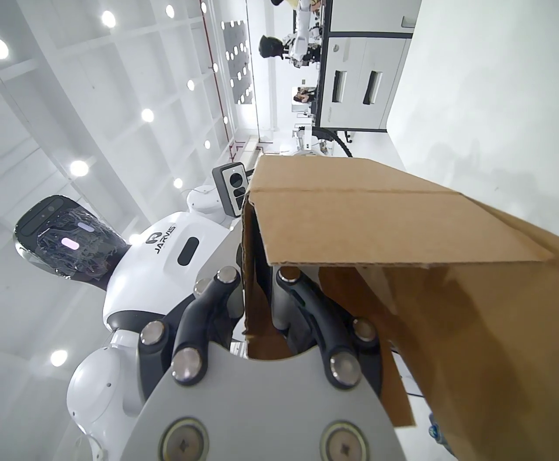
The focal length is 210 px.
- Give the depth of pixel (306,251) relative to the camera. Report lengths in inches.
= 2.8
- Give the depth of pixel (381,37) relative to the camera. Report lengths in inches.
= 26.9
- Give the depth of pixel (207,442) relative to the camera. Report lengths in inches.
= 1.7
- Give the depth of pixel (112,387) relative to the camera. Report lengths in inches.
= 11.4
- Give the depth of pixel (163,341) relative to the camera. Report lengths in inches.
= 2.6
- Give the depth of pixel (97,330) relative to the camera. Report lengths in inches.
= 127.0
